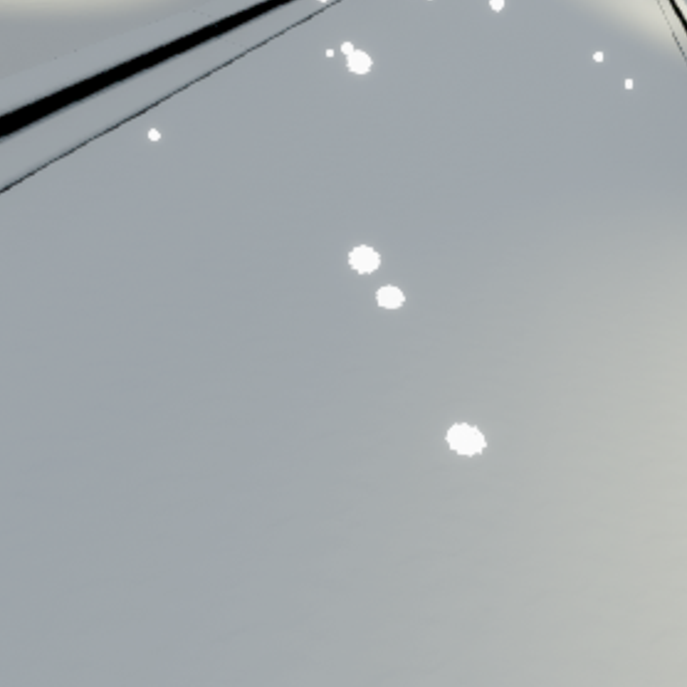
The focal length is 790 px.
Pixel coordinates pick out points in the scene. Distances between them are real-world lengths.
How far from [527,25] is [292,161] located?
9.66 meters

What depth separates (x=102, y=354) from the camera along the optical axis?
471 cm

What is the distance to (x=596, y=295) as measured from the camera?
646cm

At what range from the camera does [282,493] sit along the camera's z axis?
413 cm

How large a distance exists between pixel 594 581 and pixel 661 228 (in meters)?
5.15

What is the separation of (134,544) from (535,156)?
6.72 m

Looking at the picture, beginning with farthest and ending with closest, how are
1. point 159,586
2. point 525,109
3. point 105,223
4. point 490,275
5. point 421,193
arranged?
point 525,109
point 421,193
point 490,275
point 105,223
point 159,586

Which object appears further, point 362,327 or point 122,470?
point 362,327

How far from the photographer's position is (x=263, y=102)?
834cm

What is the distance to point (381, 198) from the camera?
7085mm

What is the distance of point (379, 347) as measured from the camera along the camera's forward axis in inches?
207

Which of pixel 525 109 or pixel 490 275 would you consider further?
pixel 525 109

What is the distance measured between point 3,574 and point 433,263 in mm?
3804

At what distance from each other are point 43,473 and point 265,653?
1371 mm

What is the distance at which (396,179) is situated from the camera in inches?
296

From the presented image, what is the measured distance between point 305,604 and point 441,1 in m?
13.6

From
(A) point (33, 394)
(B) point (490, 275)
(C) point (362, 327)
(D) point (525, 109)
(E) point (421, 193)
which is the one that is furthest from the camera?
(D) point (525, 109)

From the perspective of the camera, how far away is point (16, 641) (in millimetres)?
3338

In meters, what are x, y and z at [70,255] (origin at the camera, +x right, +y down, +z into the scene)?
(-1.68, -0.59, 5.42)

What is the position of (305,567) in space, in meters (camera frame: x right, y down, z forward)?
(-0.14, 1.01, 3.80)

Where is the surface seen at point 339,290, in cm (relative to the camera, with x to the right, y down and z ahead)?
(1, -39, 571)

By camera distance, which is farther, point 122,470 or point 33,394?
point 33,394

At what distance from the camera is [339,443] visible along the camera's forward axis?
4475 mm
